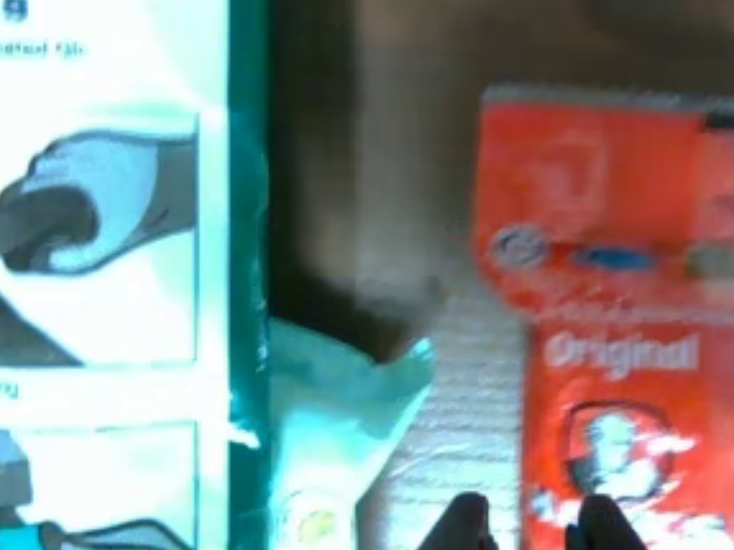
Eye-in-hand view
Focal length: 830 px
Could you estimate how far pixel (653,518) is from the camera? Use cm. About 13.2 cm.
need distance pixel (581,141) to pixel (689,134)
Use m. About 0.019 m.
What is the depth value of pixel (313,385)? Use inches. About 6.0 in.
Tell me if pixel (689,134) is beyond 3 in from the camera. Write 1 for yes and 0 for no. 1
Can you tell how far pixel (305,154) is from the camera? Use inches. About 6.6 in.
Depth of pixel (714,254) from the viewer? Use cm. About 13.4 cm.
